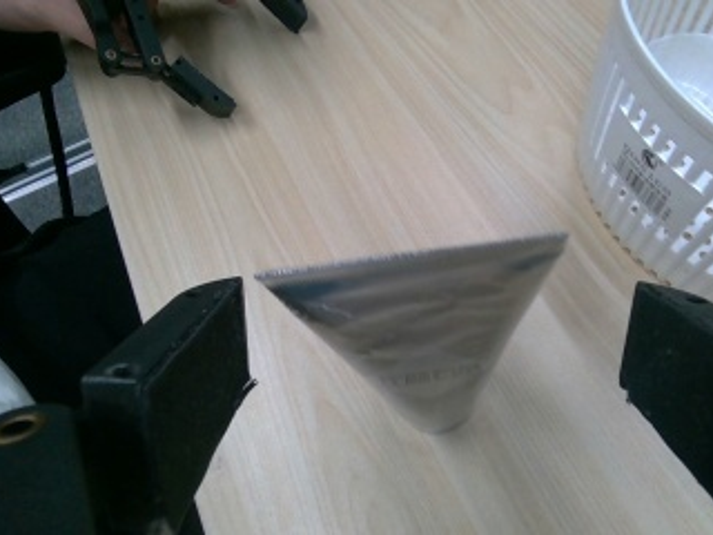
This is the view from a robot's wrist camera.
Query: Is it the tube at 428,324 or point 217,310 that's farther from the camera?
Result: the tube at 428,324
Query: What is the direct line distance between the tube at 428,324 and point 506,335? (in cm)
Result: 2.8 cm
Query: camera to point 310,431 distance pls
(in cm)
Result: 22.5 cm
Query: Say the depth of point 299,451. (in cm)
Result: 22.3 cm
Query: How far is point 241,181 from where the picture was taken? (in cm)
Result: 29.3 cm
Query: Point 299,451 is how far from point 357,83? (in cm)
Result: 22.0 cm
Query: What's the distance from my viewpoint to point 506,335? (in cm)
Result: 12.6 cm
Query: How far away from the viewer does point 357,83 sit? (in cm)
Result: 30.9 cm
